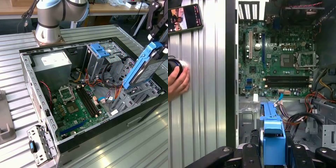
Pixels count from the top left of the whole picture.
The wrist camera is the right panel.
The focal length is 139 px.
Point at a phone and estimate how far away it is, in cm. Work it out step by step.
Location: (176, 19)
Edges: (174, 8), (178, 31)
Size in the image = sqrt((178 - 174)**2 + (31 - 8)**2) = 23 px
Actual size ~ 7.6 cm
Depth = focal length * actual size / size in the image = 139 * 7.6 / 23 = 45.9 cm
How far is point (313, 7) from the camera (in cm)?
30.7
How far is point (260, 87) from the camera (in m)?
0.45
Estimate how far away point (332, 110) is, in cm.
33.5
